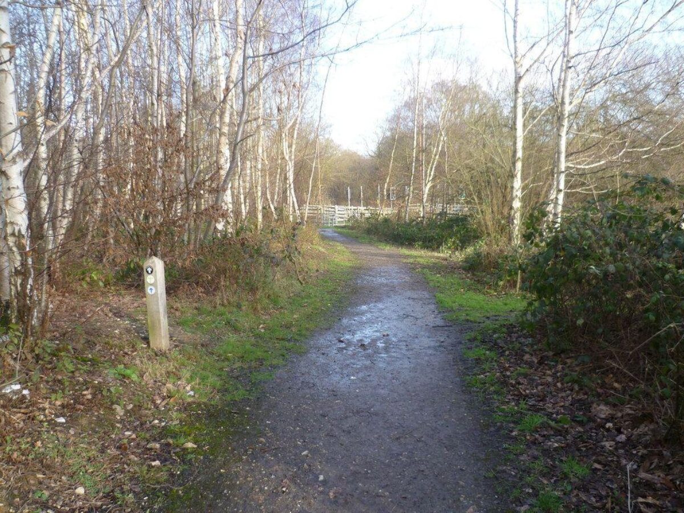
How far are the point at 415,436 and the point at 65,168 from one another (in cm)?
498

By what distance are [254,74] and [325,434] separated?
1503 cm

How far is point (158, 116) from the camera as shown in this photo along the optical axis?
11367mm

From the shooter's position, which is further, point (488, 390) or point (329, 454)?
point (488, 390)

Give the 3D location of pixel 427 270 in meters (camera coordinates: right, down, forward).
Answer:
(2.70, 0.44, 14.14)

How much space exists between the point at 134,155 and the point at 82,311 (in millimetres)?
2484

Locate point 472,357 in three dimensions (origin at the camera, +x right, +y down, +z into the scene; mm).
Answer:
(1836, 1420, 6270)

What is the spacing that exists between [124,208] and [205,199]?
79.5 inches

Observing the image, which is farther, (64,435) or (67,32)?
(67,32)

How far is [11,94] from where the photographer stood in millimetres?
4309

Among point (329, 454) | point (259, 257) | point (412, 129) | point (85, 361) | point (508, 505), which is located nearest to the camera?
point (508, 505)

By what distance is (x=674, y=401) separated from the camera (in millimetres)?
3602

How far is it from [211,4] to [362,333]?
8.54 metres

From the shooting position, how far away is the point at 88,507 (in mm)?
2988

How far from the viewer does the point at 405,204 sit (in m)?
26.4

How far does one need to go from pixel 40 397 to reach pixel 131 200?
148 inches

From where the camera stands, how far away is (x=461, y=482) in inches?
135

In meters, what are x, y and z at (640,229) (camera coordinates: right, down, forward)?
(3.13, -0.28, 4.68)

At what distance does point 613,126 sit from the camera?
11.1 m

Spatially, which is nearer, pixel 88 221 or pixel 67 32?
pixel 88 221

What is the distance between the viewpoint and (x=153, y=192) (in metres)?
7.07

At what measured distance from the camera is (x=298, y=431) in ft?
13.9

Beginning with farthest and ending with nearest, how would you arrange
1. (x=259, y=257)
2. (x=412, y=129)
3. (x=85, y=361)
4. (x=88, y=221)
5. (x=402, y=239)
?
(x=412, y=129) → (x=402, y=239) → (x=259, y=257) → (x=88, y=221) → (x=85, y=361)
